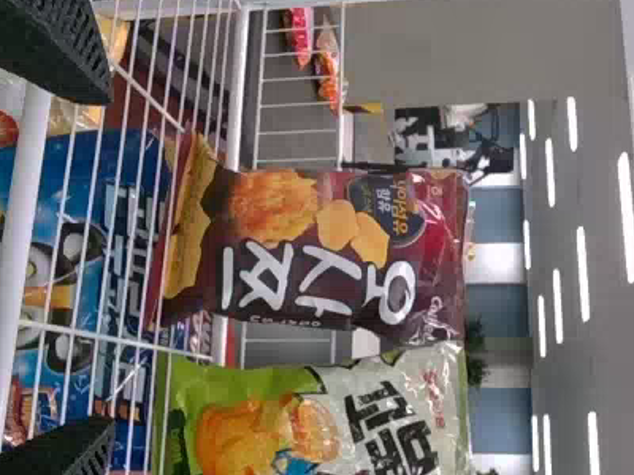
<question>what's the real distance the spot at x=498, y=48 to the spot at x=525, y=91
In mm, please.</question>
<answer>About 280 millimetres</answer>
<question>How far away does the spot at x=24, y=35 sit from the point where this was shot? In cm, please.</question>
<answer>About 13.1 centimetres</answer>
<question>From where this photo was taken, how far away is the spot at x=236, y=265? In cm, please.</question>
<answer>About 43.5 centimetres</answer>
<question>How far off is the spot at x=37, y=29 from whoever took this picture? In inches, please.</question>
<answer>About 5.1 inches</answer>
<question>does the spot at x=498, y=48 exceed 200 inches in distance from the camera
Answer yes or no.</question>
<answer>No</answer>
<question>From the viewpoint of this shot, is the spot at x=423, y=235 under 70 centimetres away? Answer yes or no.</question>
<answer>Yes</answer>
